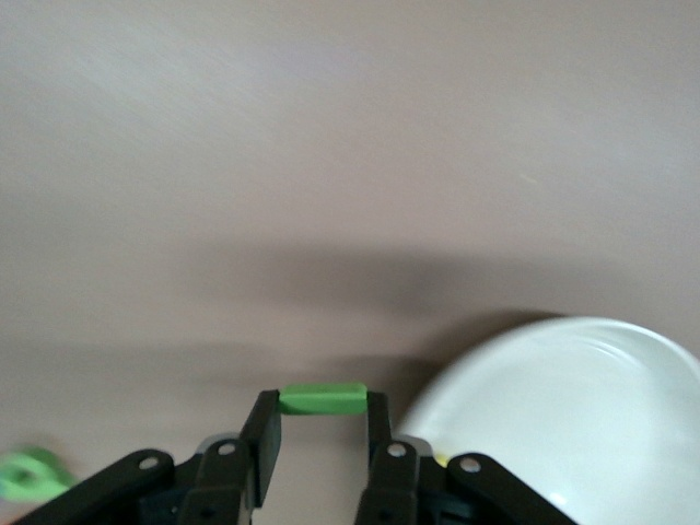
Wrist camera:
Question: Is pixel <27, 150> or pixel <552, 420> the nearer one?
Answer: pixel <27, 150>

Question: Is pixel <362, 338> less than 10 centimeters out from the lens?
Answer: no

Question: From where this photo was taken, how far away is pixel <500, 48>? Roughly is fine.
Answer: 21 centimeters

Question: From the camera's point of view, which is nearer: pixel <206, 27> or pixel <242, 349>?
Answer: pixel <206, 27>

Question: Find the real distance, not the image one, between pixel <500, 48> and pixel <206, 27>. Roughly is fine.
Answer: 14 centimeters

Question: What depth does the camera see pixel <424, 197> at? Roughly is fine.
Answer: 21 centimeters

